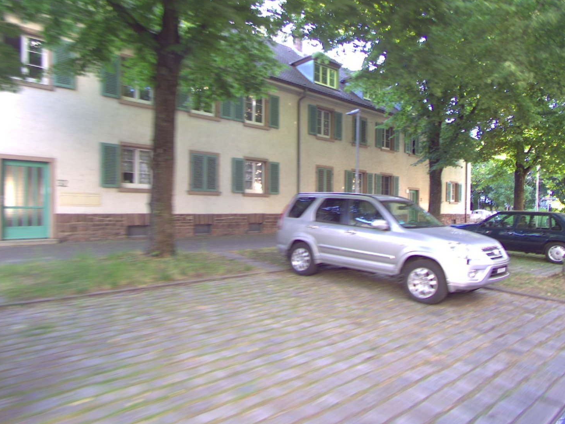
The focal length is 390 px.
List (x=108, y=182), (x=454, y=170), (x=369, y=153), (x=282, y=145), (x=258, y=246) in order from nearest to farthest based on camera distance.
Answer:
(x=258, y=246) → (x=108, y=182) → (x=282, y=145) → (x=369, y=153) → (x=454, y=170)

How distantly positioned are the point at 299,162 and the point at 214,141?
445 cm

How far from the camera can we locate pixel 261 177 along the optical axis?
655 inches

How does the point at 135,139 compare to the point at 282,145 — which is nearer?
the point at 135,139

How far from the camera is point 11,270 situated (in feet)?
21.2

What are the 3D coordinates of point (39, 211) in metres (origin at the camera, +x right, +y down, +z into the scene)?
(-7.09, -0.03, 11.11)

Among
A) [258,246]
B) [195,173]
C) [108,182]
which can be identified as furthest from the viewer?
[195,173]

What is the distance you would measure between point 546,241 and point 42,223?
14.5 meters

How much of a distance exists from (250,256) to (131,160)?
631 cm

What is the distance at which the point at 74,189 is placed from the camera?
38.0 feet

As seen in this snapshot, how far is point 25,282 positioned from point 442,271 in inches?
243

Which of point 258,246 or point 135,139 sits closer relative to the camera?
point 258,246

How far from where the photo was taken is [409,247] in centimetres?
614

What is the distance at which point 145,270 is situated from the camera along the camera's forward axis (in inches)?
265

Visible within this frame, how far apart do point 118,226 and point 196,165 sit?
3.49m

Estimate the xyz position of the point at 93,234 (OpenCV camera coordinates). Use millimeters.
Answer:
(-5891, 678, 11928)

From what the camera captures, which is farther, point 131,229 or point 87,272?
point 131,229

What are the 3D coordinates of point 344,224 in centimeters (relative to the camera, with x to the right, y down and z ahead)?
(114, 22, 707)

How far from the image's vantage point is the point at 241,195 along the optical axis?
1567 centimetres

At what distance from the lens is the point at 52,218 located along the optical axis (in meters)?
11.2

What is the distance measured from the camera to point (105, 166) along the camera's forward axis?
12.1 m

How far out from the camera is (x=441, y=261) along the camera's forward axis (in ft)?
19.2

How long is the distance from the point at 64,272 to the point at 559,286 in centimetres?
869
